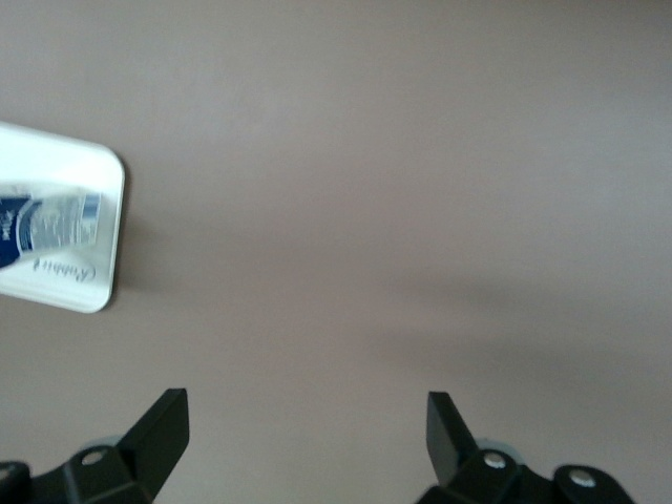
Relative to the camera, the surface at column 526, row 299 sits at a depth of 20.3 inches.
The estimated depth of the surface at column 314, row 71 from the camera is 18.9 inches.
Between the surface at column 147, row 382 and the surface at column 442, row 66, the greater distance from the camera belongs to the surface at column 147, row 382.
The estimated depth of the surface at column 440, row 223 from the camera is 19.8 inches.
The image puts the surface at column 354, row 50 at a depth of 18.6 inches.
